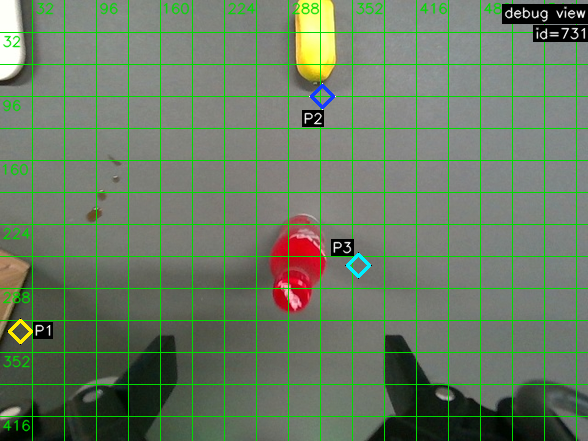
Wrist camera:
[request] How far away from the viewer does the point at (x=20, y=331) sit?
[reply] Its depth is about 46.9 cm.
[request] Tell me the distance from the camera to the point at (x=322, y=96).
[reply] Its depth is about 40.3 cm.
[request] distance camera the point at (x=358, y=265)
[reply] Close to 43.9 cm.
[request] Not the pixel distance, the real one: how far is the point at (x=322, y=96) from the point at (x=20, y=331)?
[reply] approx 49.7 cm
